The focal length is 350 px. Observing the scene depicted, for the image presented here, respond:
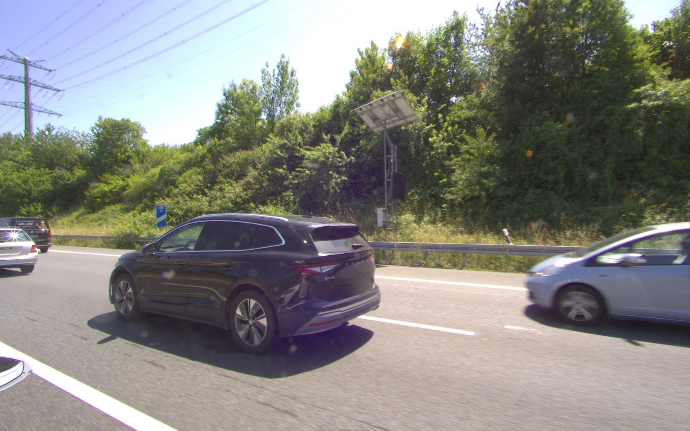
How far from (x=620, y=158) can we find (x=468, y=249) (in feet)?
27.8

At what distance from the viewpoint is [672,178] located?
1329 centimetres

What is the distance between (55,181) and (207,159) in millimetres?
28127

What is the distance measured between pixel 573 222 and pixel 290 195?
14469mm

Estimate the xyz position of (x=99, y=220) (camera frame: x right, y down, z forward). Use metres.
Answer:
(-23.07, -0.11, 33.06)

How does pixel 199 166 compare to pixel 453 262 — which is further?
pixel 199 166

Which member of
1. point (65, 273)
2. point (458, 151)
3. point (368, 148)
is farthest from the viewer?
point (368, 148)

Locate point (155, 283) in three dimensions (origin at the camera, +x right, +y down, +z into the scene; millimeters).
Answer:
(-2677, 824, 4960)

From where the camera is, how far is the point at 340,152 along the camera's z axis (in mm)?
21622

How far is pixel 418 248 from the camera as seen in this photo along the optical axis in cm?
1238

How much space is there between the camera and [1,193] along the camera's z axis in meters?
43.3

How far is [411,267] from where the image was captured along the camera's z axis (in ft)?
40.1

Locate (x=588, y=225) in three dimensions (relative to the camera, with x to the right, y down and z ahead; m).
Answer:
(9.22, 0.12, 13.36)

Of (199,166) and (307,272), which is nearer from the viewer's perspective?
(307,272)

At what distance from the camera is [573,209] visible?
46.7 feet

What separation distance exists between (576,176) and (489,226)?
3819 mm

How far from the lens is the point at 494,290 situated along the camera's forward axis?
8.00 m

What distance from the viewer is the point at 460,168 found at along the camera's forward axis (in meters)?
17.7

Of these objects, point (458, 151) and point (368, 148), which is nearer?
point (458, 151)

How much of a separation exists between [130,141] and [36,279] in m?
42.4

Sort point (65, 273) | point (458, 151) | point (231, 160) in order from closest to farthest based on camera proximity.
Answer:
point (65, 273), point (458, 151), point (231, 160)

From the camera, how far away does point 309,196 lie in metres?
21.0

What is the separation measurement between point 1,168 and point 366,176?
55153 millimetres
